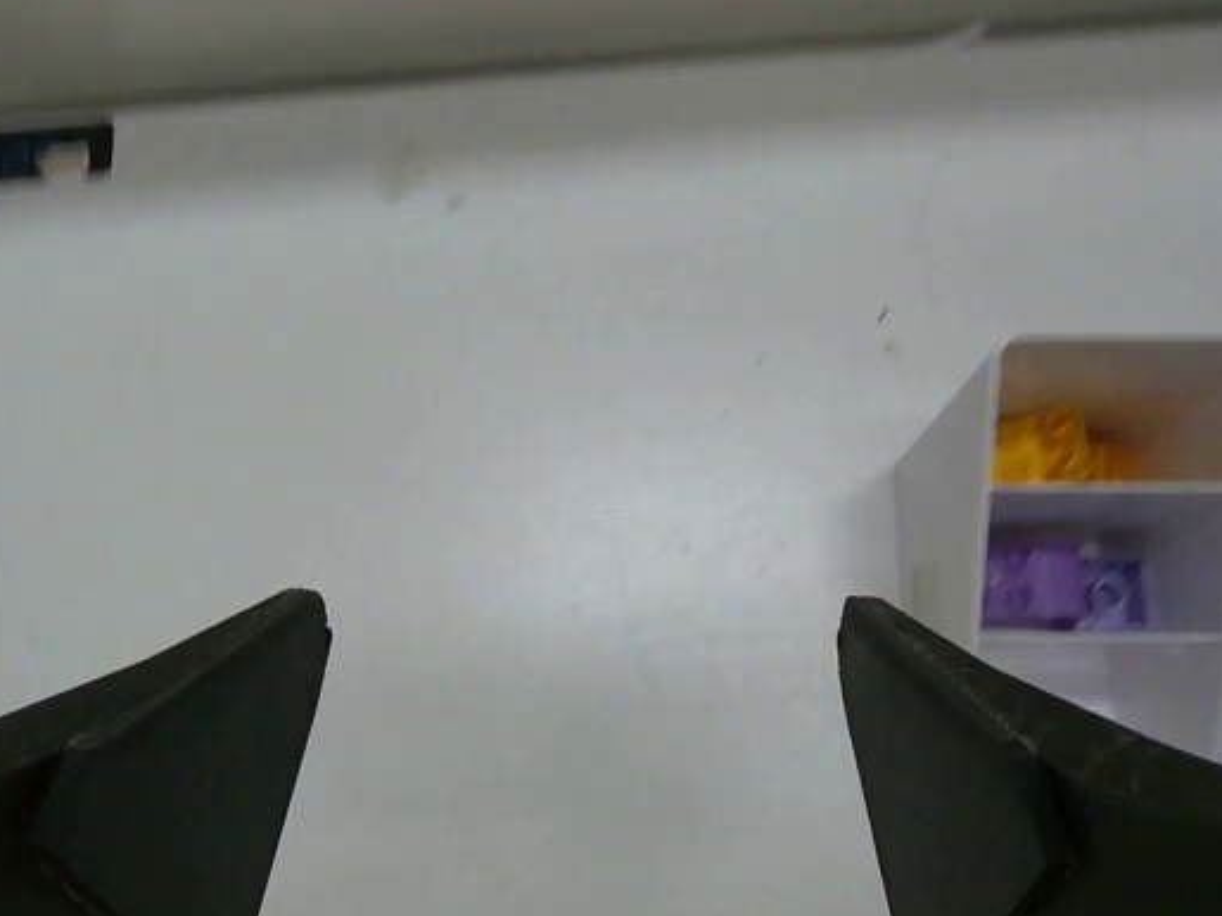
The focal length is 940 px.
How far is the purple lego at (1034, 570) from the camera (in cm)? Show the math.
Real size ≈ 3.6 cm
Endpoints: (1034, 537), (1034, 627)
Apparent size = 627 - 537 = 90 px
Distance = focal length · real size / apparent size = 940 · 3.6 / 90 = 37.6 cm
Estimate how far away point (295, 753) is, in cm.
14.0
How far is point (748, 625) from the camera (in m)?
0.427
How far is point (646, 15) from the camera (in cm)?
48.0
